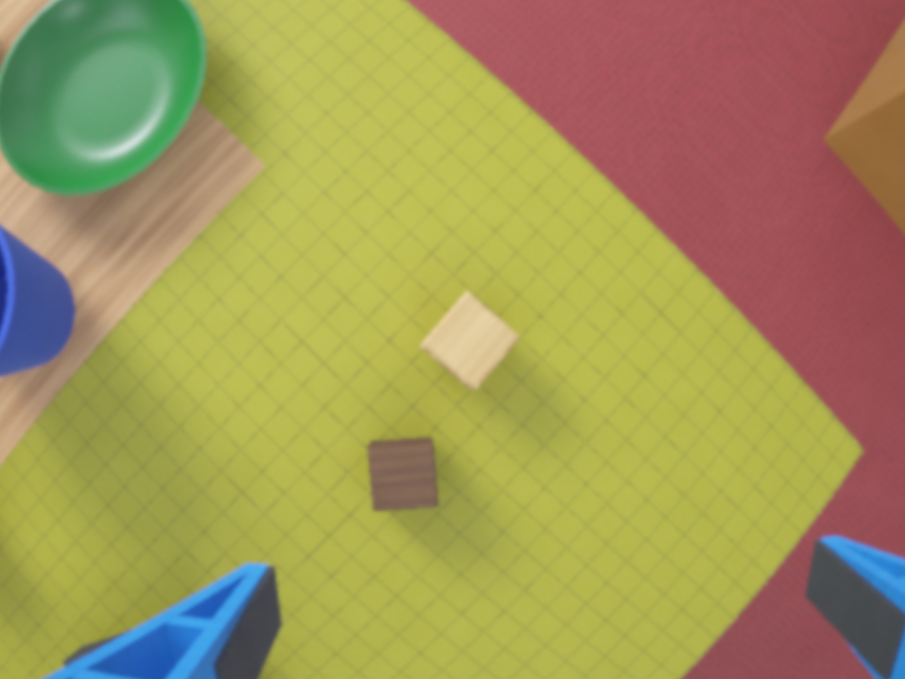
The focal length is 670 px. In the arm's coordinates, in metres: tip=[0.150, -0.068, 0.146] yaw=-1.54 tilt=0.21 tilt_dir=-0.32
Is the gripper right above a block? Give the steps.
Block: pixel (403, 474)
Spot straight below the gripper: (463, 458)
Error right in the image ≈ -0.027 m
Error up in the image ≈ -0.003 m
Image right, in the arm's axes = (cos(yaw), sin(yaw)) = (cos(-1.54), sin(-1.54)) = (0.031, -1.000)
Image up, in the arm's axes = (-sin(yaw), cos(yaw)) = (1.000, 0.031)
Move = error right × image right + error up × image up = -0.027 × (0.031, -1.000) + (-0.003) × (1.000, 0.031) = (-0.004, 0.027) m
Target = tip + move = (0.150, -0.068) + (-0.004, 0.027) = (0.146, -0.041) m
Length of the move = √((-0.004)² + 0.027²) = 0.027 m
Lined up (within 0.02 m)? 0.027 ≥ 0.02, so no
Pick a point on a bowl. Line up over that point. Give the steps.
Bowl: pixel (99, 84)
Spot straight below the gripper: (463, 458)
Error right in the image ≈ -0.190 m
Error up in the image ≈ 0.186 m
Image right, in the arm's axes = (cos(yaw), sin(yaw)) = (cos(-1.54), sin(-1.54)) = (0.031, -1.000)
Image up, in the arm's axes = (-sin(yaw), cos(yaw)) = (1.000, 0.031)
Move = error right × image right + error up × image up = -0.190 × (0.031, -1.000) + 0.186 × (1.000, 0.031) = (0.180, 0.196) m
Target = tip + move = (0.150, -0.068) + (0.180, 0.196) = (0.330, 0.128) m
Length of the move = √(0.180² + 0.196²) = 0.266 m
Lined up before the move (within 0.02 m)? 0.266 ≥ 0.02, so no
